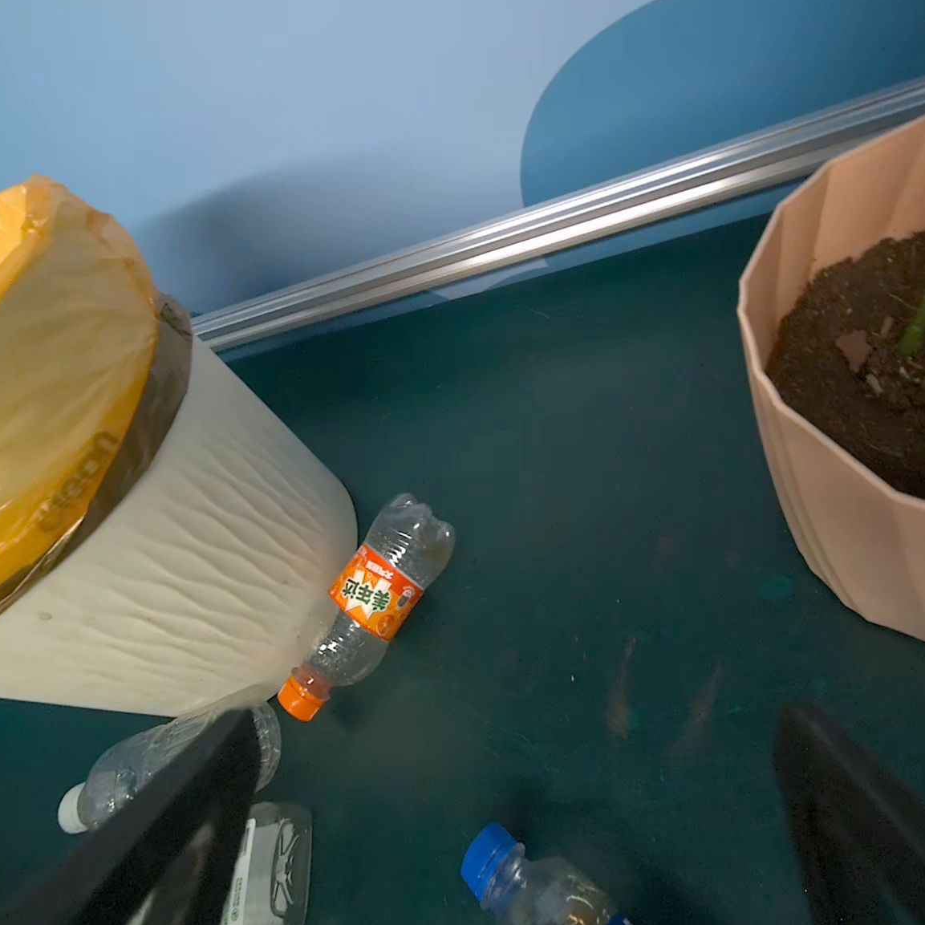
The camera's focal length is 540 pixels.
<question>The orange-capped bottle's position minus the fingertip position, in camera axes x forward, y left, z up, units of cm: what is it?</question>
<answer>(28.9, 6.8, -4.0)</answer>
